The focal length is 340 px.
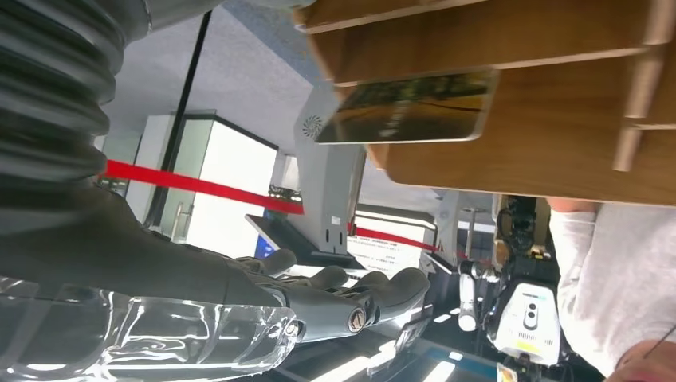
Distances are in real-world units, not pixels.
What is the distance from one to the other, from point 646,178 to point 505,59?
2.84 inches

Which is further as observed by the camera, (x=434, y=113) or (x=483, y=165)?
(x=483, y=165)

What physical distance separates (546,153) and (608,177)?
2.4cm

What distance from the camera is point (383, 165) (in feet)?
0.603

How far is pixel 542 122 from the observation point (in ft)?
0.486

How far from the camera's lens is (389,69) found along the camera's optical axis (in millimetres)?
136

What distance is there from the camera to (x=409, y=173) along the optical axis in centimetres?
17.7

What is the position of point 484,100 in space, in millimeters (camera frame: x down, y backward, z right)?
(-29, -105, 45)

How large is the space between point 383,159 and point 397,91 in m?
0.057

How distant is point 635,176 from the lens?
0.419 feet

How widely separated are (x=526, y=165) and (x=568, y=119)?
0.081 ft

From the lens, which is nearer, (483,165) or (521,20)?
(521,20)

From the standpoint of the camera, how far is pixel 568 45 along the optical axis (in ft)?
0.338

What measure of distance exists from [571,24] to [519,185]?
2.55 inches

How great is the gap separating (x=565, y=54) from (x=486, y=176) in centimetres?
6.3

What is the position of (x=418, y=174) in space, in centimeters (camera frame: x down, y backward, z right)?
(-1.0, -17.4, 4.1)

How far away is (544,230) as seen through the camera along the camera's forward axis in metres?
1.917

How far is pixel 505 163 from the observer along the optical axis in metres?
0.153

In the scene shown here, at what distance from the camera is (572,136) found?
5.55 inches

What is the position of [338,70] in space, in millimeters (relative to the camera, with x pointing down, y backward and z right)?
(-54, -148, 0)
